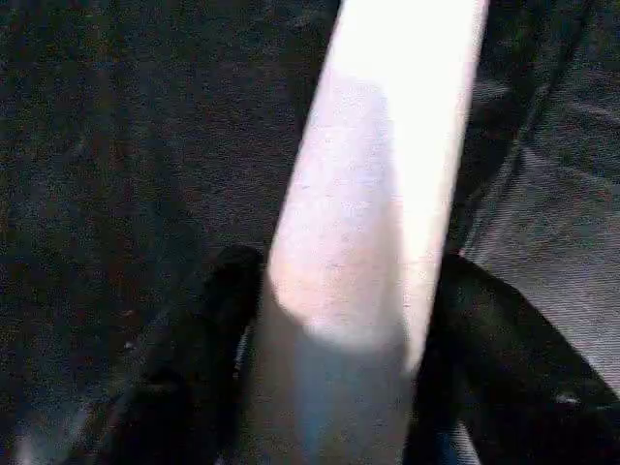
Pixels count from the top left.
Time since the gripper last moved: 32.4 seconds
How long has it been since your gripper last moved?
It has been 32.4 seconds since my gripper last moved.
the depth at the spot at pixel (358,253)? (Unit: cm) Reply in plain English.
7.9 cm, roughly.
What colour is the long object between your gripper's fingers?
White or pale grey
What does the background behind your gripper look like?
It is a dark, nearly black surface with a greyer area on the right.
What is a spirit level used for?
A spirit level is used to check whether a surface is perfectly horizontal or vertical.
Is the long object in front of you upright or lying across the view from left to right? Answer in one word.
Upright
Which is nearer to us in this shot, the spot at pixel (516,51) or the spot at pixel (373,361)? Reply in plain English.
The nearer one is the spot at pixel (373,361).
